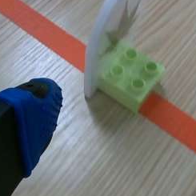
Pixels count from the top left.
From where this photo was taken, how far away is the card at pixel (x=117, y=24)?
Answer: 0.173 m
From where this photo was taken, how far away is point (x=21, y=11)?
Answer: 0.256 m
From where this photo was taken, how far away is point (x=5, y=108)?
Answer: 0.100 m
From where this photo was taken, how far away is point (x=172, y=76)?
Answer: 0.228 m
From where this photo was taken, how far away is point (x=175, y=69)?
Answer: 0.231 m
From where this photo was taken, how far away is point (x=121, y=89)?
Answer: 0.200 m
